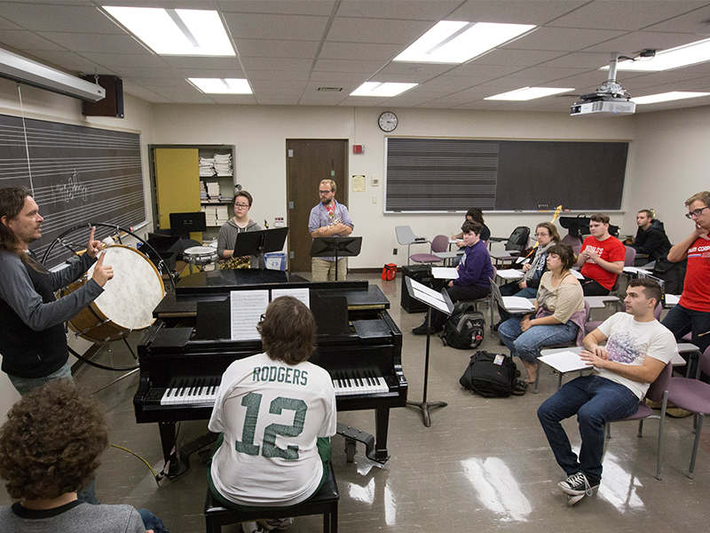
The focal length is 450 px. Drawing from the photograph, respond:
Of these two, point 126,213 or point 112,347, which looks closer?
point 112,347

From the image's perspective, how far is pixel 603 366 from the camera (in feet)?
8.59

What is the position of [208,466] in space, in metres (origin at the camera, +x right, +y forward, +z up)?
(-0.90, 2.74, -1.23)

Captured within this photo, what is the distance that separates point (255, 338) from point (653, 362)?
2.19 meters

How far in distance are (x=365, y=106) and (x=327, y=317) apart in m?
5.33

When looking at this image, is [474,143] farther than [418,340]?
Yes

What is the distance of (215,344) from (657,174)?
8.00m

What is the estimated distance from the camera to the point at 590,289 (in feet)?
15.0

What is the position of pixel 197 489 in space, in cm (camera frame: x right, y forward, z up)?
(-90, 256, -127)

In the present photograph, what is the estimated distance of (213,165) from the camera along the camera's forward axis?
682cm

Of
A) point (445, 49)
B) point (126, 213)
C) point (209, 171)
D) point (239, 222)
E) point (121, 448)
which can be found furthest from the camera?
point (209, 171)

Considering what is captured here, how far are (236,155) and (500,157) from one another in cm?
438

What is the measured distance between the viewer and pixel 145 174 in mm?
6332

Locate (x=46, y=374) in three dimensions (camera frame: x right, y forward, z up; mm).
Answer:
(-1451, 2079, -507)

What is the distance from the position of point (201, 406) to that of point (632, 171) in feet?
27.9

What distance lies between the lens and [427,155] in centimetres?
747

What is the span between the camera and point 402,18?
272 centimetres

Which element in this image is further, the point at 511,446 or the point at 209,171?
the point at 209,171

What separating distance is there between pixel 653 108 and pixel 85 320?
8.02m

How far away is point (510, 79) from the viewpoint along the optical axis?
15.2ft

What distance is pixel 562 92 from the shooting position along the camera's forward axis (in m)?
5.57

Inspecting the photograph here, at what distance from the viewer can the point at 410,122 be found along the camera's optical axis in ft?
23.9

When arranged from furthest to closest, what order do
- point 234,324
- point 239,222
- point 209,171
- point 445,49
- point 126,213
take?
point 209,171, point 126,213, point 239,222, point 445,49, point 234,324
